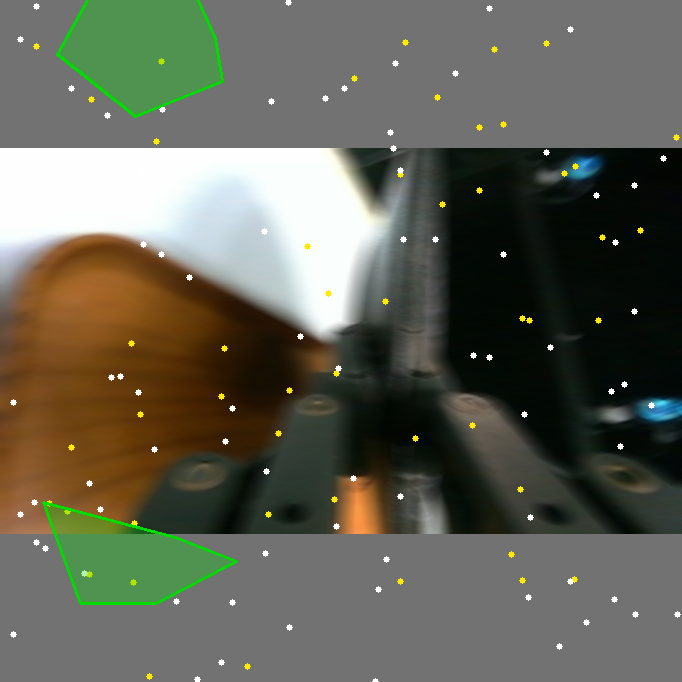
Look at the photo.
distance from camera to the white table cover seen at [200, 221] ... 18 cm
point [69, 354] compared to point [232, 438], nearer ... Point [69, 354]
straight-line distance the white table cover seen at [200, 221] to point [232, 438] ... 11 cm
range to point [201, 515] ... 5 cm
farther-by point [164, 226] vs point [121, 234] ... 2 cm
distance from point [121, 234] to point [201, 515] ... 13 cm
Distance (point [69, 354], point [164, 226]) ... 7 cm
